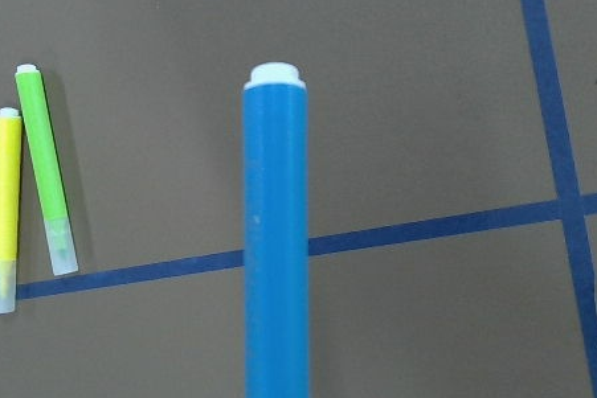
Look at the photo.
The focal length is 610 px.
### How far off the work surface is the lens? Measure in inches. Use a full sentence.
The camera is 13.2 in above the work surface.

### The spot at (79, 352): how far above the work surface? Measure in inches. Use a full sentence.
Measured up from the work surface, the spot at (79, 352) is at 0.0 in.

